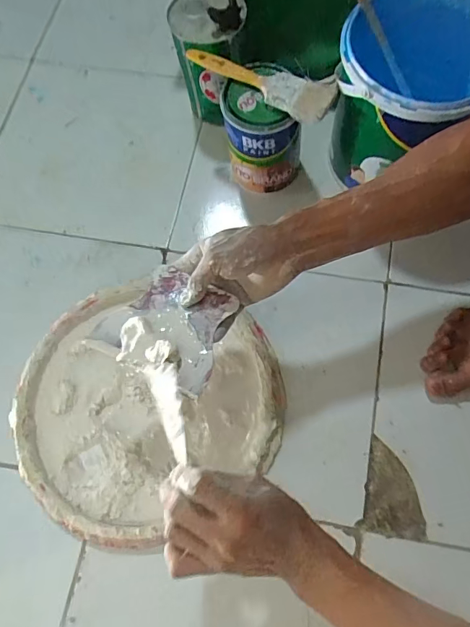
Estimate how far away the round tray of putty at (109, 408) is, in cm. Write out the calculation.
Opposite edges: (8, 415), (284, 415)
True size ≈ 33.1 cm
Size in the image = 284 - 8 = 276 px
Focal length ≈ 440 px
Distance from the camera = focal length · true size / size in the image = 440 · 33.1 / 276 = 52.8 cm
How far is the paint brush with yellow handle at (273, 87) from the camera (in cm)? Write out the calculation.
Opposite edges: (188, 59), (338, 86)
True size ≈ 18.3 cm
Size in the image = √((338 - 188)² + (86 - 59)²) = 152 px
Distance from the camera = focal length · true size / size in the image = 440 · 18.3 / 152 = 53.0 cm
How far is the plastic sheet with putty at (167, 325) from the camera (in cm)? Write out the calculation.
Opposite edges: (98, 322), (207, 380)
True size ≈ 11.8 cm
Size in the image = √((207 - 98)² + (380 - 322)²) = 123 px
Distance from the camera = focal length · true size / size in the image = 440 · 11.8 / 123 = 42.2 cm
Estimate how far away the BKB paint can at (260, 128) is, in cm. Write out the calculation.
Opposite edges: (250, 64), (274, 191)
True size ≈ 17.2 cm
Size in the image = √((274 - 250)² + (191 - 64)²) = 129 px
Distance from the camera = focal length · true size / size in the image = 440 · 17.2 / 129 = 58.7 cm
